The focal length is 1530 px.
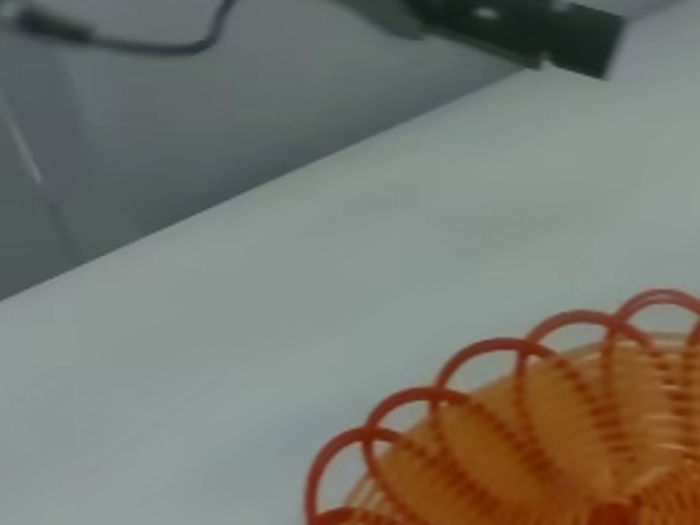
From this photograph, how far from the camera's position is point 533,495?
0.45 meters

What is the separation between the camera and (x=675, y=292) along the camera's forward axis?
0.58 metres

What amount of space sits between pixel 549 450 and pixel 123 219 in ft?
1.61

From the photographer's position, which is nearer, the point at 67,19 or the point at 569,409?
the point at 569,409

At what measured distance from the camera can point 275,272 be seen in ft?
2.47

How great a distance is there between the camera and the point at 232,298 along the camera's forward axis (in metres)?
0.74

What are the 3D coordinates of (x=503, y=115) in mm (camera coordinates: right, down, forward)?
(85, -82, 851)

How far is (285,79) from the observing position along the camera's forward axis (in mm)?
886

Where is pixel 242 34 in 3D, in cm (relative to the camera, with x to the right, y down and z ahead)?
(-6.0, -12.8, 87.0)

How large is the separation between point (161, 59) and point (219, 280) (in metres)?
0.16

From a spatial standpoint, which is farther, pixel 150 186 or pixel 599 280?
pixel 150 186

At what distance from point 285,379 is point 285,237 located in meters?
0.17

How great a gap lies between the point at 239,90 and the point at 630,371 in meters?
0.48

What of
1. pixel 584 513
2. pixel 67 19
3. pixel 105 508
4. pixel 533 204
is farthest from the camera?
pixel 67 19

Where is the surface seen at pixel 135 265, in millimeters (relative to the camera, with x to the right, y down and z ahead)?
(-116, 2, 837)

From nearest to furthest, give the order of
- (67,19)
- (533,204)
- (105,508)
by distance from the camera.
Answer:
(105,508) < (533,204) < (67,19)

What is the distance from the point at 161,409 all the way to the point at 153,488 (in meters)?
0.07

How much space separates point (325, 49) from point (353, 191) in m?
0.10

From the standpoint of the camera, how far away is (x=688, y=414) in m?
0.44

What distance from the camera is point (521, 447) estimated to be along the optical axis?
45.0 centimetres

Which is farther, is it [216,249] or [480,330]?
[216,249]

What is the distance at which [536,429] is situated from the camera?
1.479 feet

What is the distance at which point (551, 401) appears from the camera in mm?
452
